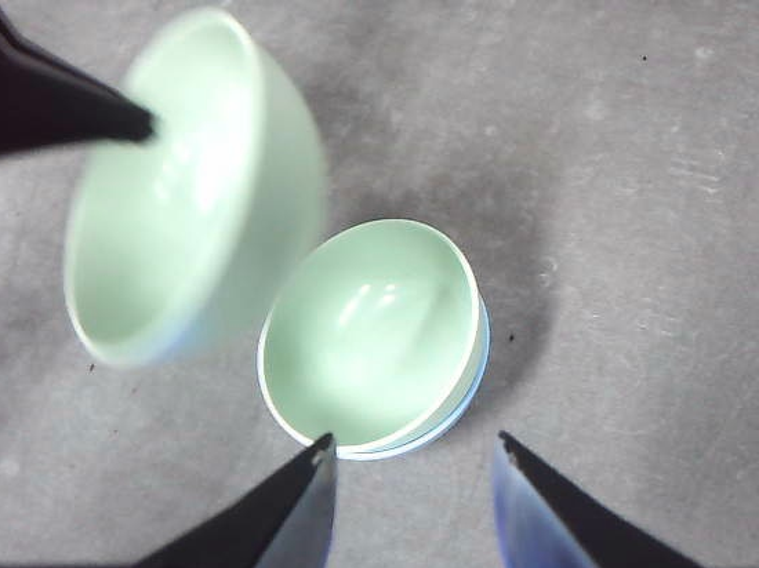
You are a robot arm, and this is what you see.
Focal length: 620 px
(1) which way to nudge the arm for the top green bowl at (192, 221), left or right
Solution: left
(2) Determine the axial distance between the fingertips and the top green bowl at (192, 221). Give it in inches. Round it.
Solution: 7 inches
